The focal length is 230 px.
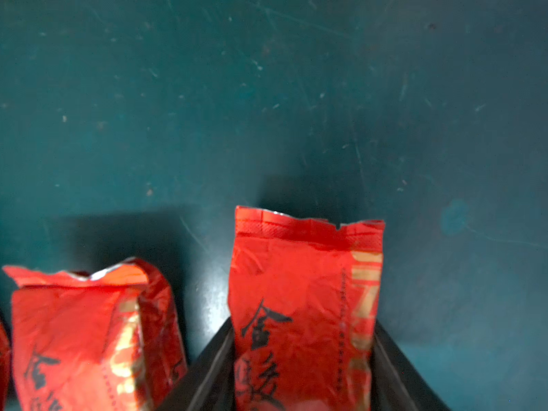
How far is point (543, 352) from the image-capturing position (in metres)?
0.094

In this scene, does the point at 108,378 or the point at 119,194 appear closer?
the point at 108,378

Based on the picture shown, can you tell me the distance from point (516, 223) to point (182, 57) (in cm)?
15.6

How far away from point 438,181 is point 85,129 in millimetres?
153

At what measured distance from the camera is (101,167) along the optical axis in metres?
0.108

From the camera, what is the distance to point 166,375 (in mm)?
101

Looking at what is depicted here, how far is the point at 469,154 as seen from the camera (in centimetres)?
8.9

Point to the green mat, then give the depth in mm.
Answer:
(458,106), 87 mm

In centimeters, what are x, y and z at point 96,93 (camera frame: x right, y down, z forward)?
(-7.4, -4.4, 10.4)

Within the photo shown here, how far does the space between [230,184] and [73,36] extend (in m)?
0.086

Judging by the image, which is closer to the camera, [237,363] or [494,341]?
[237,363]

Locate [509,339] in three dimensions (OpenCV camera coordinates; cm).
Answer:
(10.7, 5.7, 9.5)

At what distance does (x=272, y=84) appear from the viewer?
3.74 inches

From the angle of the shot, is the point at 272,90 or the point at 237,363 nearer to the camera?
the point at 237,363

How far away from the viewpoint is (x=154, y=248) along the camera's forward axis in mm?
110

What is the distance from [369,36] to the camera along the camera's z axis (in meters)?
0.088

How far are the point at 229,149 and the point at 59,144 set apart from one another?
0.075 metres

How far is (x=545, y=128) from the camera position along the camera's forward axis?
0.275ft
